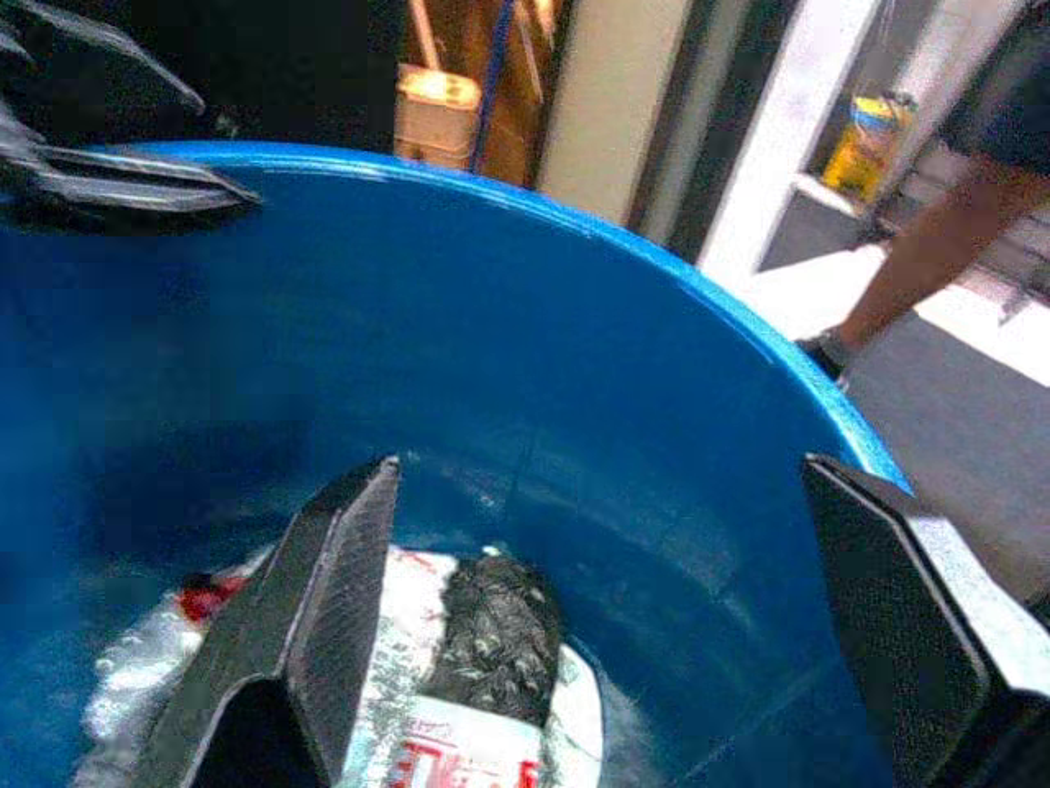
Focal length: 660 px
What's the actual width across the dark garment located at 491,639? The dark garment located at 491,639: about 5.7 centimetres.
